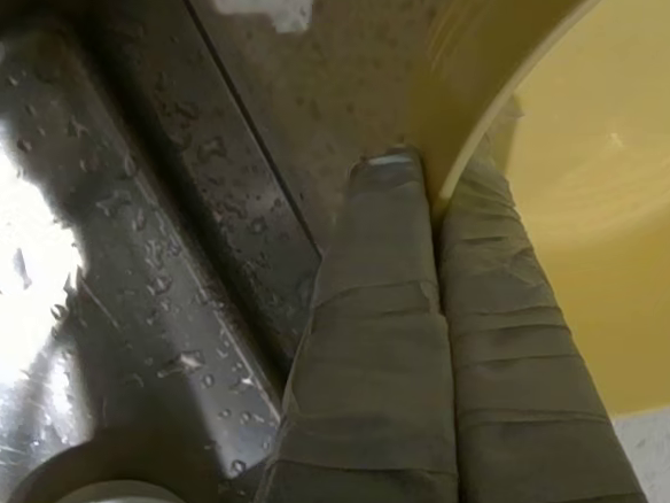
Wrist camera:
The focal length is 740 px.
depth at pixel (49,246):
0.385 metres
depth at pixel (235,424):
0.430 metres
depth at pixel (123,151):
0.388 metres
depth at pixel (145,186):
0.395 metres
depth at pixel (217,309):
0.417 metres
